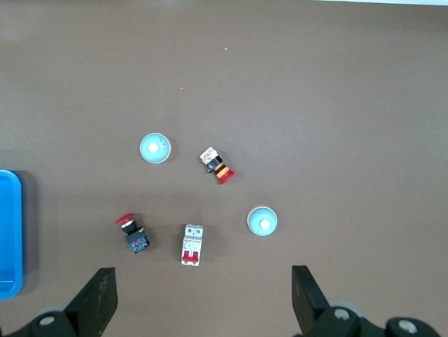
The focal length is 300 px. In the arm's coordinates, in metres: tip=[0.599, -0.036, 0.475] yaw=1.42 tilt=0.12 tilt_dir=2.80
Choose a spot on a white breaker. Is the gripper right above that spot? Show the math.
White breaker: pixel (192, 244)
Where the gripper would land: (211, 191)
Error right in the image ≈ -0.040 m
Error up in the image ≈ -0.097 m
Image right, in the arm's axes = (cos(yaw), sin(yaw)) = (cos(1.42), sin(1.42)) = (0.150, 0.989)
Image up, in the arm's axes = (-sin(yaw), cos(yaw)) = (-0.989, 0.150)
Move = error right × image right + error up × image up = -0.040 × (0.150, 0.989) + (-0.097) × (-0.989, 0.150) = (0.090, -0.054) m
Target = tip + move = (0.599, -0.036) + (0.090, -0.054) = (0.689, -0.090) m
Distance to move = √(0.090² + (-0.054)²) = 0.105 m
Lined up (within 0.02 m)? 0.105 ≥ 0.02, so no
